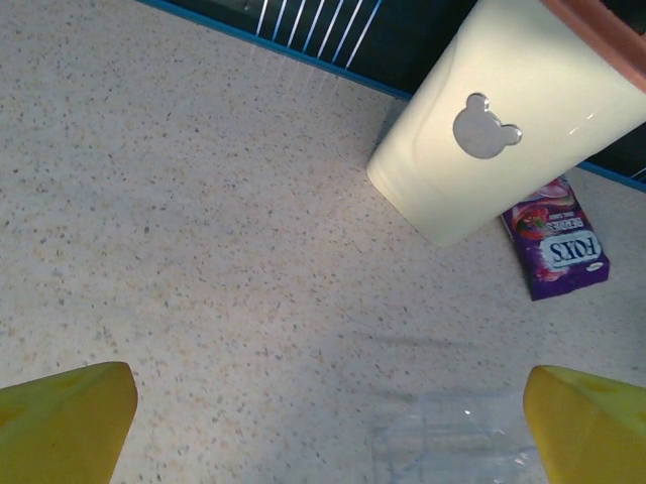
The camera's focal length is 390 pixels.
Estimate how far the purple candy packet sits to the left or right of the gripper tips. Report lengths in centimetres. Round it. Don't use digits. Right by twenty-four centimetres.
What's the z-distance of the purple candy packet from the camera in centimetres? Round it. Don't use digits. Forty centimetres.
